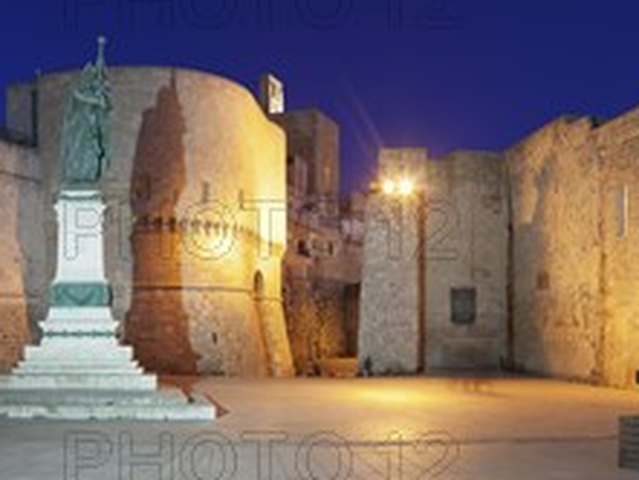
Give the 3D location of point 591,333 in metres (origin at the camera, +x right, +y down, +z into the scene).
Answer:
(7.15, 2.47, 29.73)

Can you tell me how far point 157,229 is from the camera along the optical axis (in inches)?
1528

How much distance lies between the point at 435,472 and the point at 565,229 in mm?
20547

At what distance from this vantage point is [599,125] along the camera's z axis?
3037 cm

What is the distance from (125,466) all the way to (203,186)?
1096 inches

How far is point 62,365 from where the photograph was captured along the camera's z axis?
18987 mm

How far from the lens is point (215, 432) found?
15.8m

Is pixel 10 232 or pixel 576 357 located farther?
pixel 10 232

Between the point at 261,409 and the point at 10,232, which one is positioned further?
the point at 10,232

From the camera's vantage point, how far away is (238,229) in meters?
41.4

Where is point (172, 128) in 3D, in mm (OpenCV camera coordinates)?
(-5044, -3817, 39130)

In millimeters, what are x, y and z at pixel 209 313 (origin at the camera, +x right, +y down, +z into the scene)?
(-3735, 2513, 38887)

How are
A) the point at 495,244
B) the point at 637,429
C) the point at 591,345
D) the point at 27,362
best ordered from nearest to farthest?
1. the point at 637,429
2. the point at 27,362
3. the point at 591,345
4. the point at 495,244

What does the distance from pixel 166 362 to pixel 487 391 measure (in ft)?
49.8

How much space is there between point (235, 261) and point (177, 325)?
3723mm

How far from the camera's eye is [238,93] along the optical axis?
42.0 meters

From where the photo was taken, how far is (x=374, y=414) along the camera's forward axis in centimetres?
1889

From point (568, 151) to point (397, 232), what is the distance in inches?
221

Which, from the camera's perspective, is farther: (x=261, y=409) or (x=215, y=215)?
(x=215, y=215)

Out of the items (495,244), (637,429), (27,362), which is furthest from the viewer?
(495,244)

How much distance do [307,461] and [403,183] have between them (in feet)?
71.0

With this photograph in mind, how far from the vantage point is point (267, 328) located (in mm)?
43315

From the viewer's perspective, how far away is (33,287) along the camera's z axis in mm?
39001
